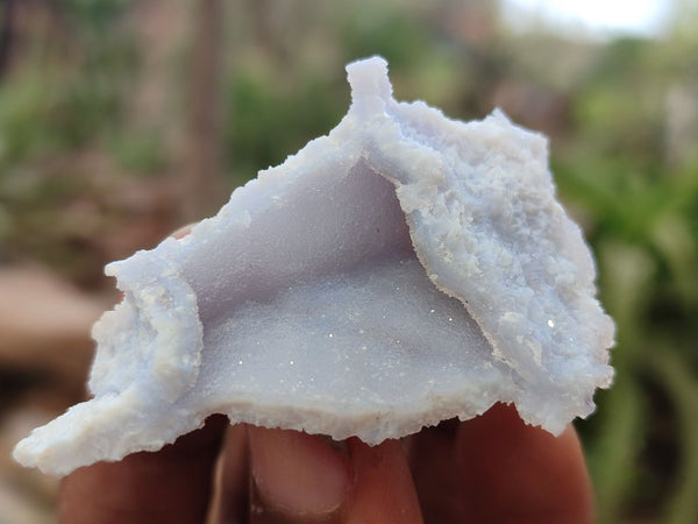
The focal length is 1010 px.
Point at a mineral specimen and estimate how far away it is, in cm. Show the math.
Location: (354, 295)
Edges: (19, 444), (577, 229)
Apparent size = √((577 − 19)² + (444 − 229)²) = 598 px
Real size ≈ 6.5 cm
Depth = focal length × real size / apparent size = 1010 × 6.5 / 598 = 11.0 cm
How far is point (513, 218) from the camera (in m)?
0.117
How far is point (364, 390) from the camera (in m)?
0.106
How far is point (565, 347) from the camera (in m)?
0.111
